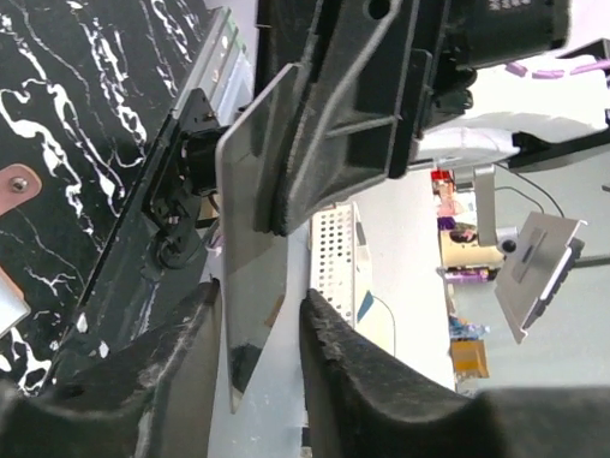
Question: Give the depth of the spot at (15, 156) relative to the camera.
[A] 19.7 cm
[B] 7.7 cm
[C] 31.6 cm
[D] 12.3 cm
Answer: C

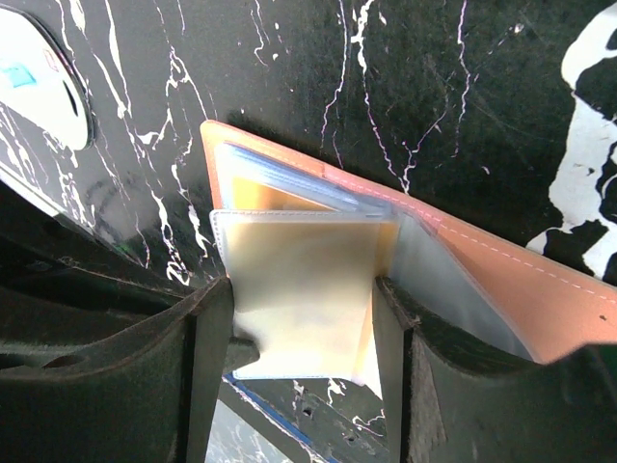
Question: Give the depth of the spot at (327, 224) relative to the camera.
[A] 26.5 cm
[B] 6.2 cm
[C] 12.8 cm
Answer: C

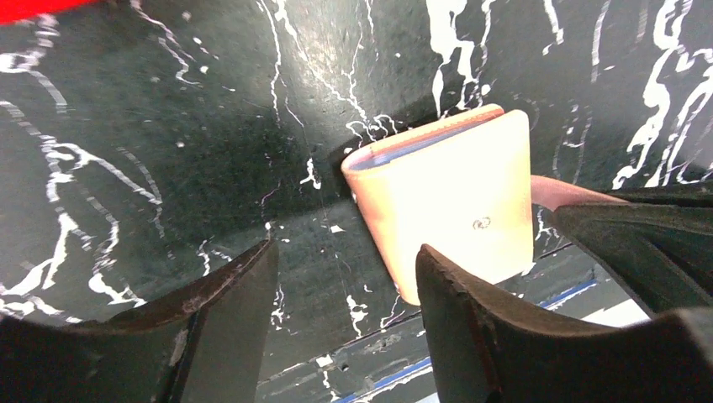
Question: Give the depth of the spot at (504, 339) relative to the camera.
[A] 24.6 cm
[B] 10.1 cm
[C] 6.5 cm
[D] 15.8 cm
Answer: C

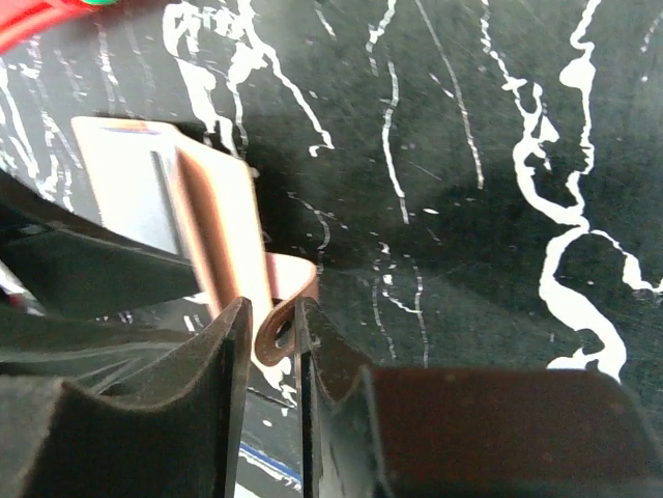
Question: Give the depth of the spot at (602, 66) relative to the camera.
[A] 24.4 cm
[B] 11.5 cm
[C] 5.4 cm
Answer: B

